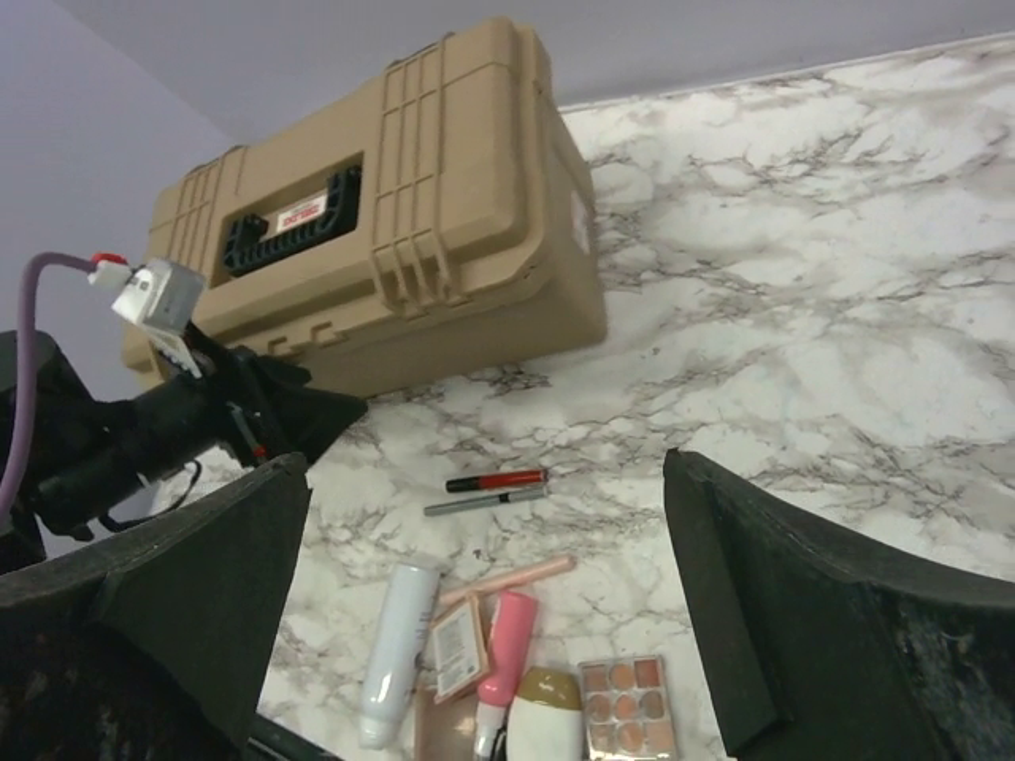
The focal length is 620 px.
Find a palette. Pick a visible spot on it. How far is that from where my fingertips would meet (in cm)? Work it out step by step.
Where the fingertips would meet: pixel (487, 466), depth ≈ 14.9 cm
Palette: pixel (628, 720), depth ≈ 46.0 cm
Forward = object depth − fingertip depth = 46.0 − 14.9 = 31.1 cm
Right of the fingertips ≈ 9.3 cm
Down from the fingertips ≈ 23.1 cm
Distance = √(forward² + right² + down²) = √(31.1² + 9.3² + 23.1²) = 39.8 cm
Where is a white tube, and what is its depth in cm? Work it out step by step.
Position in the image: (403, 625)
Edges: (372, 652), (418, 663)
Span in pixels = √((418 − 372)² + (663 − 652)²) = 47 px
Real span ≈ 4.2 cm
Distance from the camera = focal length × real span ÷ span in pixels = 620 × 4.2 ÷ 47 = 55.4 cm
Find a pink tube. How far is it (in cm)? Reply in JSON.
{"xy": [516, 609], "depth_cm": 50.6}
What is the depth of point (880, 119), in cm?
52.8
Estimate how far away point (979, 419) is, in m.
0.42
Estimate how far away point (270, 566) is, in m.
0.12
